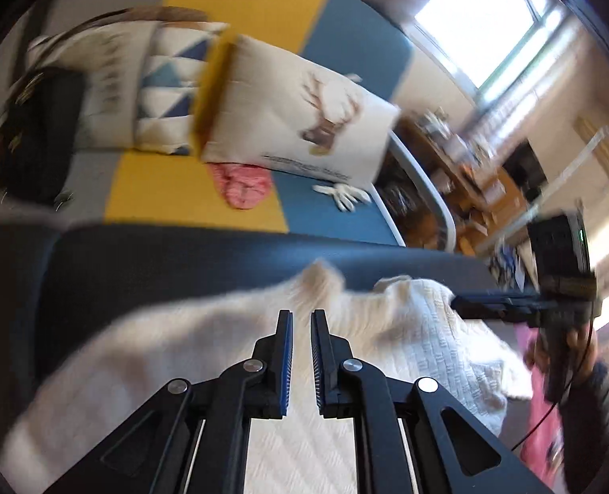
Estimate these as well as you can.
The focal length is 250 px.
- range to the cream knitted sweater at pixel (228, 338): 15 cm
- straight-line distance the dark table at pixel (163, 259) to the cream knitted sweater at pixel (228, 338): 8 cm
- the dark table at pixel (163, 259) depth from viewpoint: 16 cm
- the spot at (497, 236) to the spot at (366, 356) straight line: 183 cm
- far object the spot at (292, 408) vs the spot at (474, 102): the spot at (474, 102)
